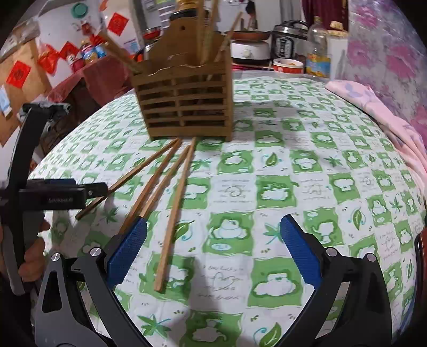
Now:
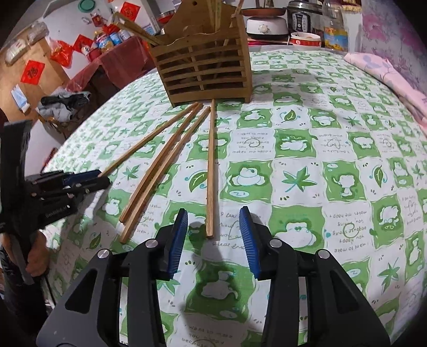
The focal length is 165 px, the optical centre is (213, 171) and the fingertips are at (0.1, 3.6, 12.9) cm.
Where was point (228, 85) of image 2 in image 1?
[209, 122]
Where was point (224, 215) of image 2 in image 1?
[206, 268]
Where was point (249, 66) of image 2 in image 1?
[231, 102]
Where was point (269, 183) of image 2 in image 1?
[250, 236]
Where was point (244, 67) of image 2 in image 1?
[227, 105]
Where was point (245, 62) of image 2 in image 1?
[228, 100]
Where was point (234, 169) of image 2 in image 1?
[216, 221]
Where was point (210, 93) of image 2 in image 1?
[190, 130]
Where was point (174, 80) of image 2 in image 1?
[154, 113]
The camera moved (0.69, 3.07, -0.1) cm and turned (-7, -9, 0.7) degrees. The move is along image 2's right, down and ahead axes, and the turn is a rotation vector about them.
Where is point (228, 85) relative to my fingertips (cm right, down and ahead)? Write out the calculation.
Same point in image 1: (209, 122)
Lens distortion: too large to triangulate
Depth ~ 22.4 cm
Right of the camera ~ 2.2 cm
Down from the camera ~ -13.1 cm
Offset = (right, down, depth) - fingertips = (2.2, -13.1, 22.4) - (0.1, 3.6, 12.9) = (2.1, -16.7, 9.5) cm
Between the fingers? no
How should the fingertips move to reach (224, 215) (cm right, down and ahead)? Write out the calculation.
Same point in image 1: (206, 268)
Lens distortion: too large to triangulate
Depth ~ 12.9 cm
Right of the camera ~ 0.9 cm
Down from the camera ~ 3.6 cm
Offset = (right, down, depth) - fingertips = (0.9, 3.6, 12.9) - (0.1, 3.6, 12.9) = (0.8, 0.0, 0.0) cm
Between the fingers? yes
